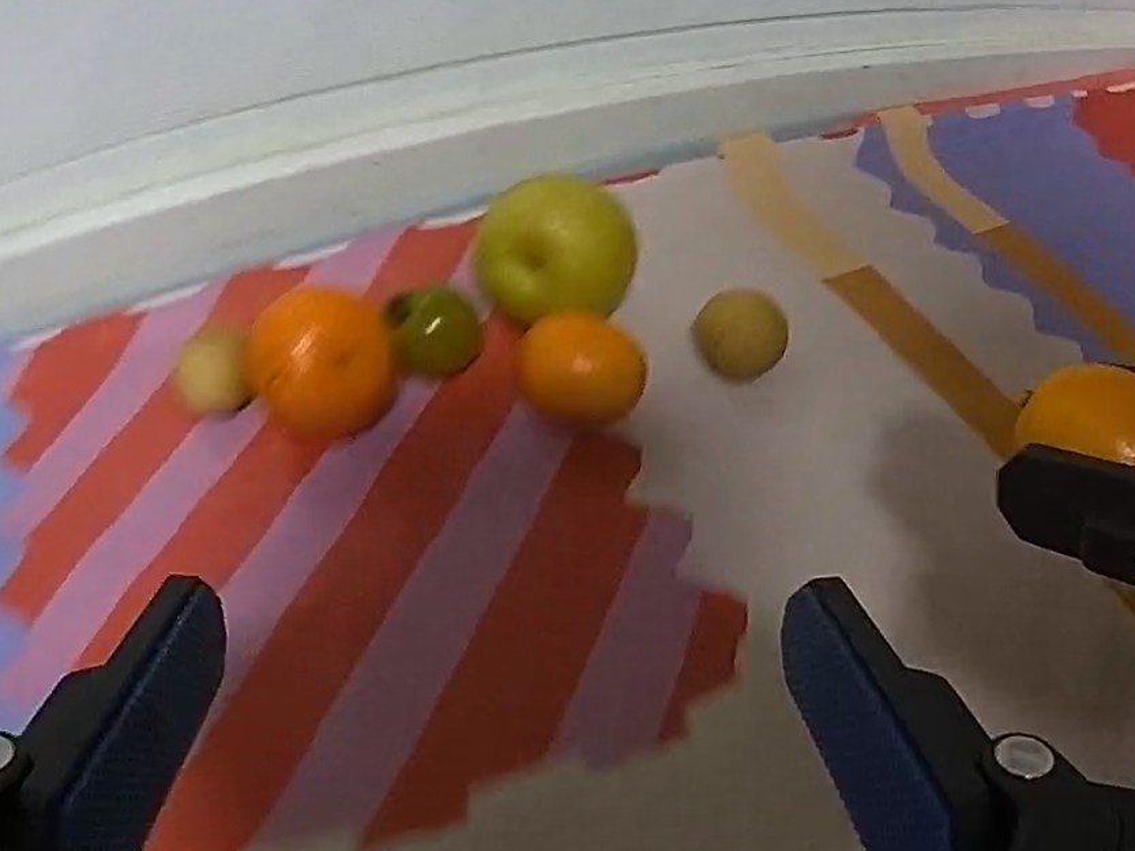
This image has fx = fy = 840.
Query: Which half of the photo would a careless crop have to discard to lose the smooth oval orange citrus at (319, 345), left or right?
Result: left
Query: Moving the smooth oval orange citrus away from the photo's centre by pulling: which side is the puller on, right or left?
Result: left
